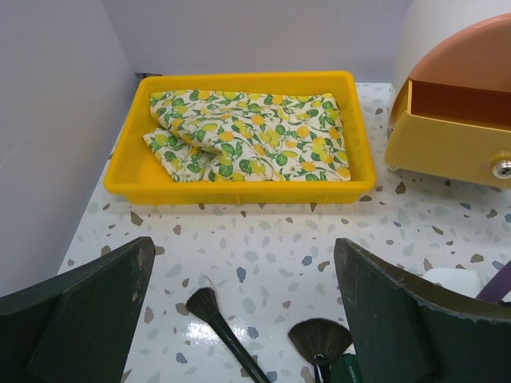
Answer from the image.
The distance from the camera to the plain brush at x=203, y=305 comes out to 38.0 cm.
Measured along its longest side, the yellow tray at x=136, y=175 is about 37.3 cm.
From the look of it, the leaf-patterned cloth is 45.4 cm from the camera.
